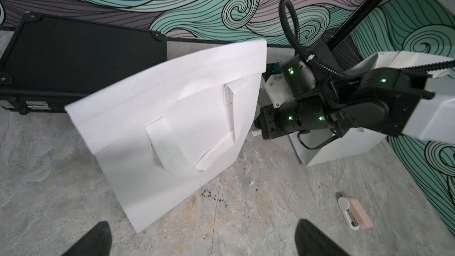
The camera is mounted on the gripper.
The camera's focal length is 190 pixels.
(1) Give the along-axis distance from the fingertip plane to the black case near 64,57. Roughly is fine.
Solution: 13 in
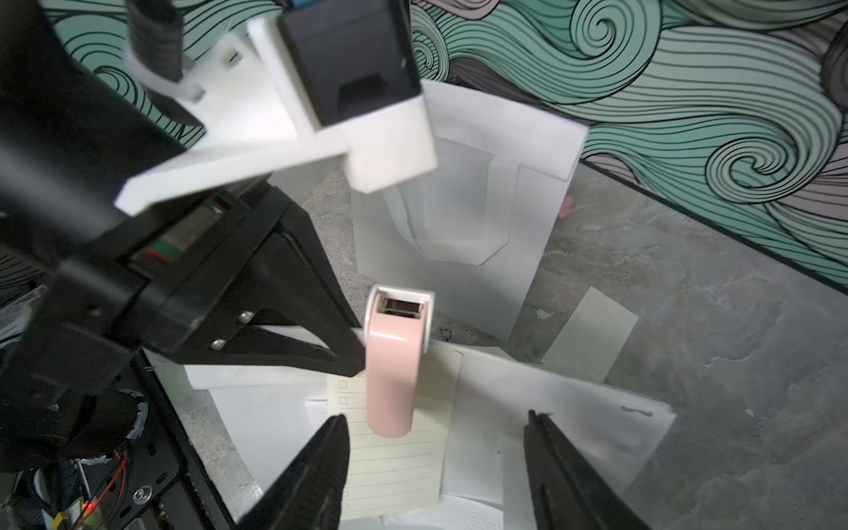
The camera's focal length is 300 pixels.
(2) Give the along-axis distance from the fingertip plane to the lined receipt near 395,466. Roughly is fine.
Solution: 2 in
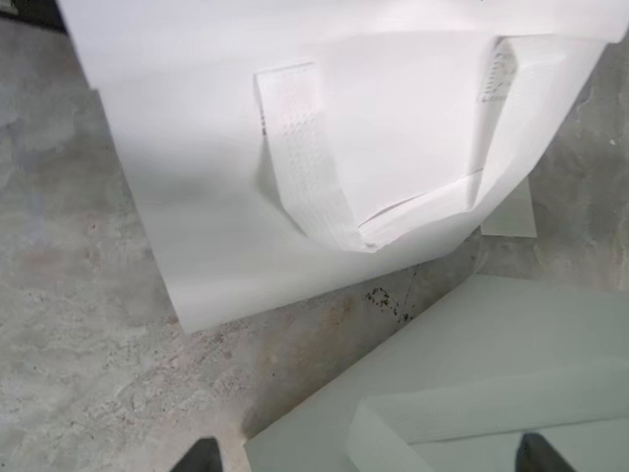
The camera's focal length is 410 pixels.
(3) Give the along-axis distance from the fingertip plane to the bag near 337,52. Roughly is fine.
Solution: 4 in
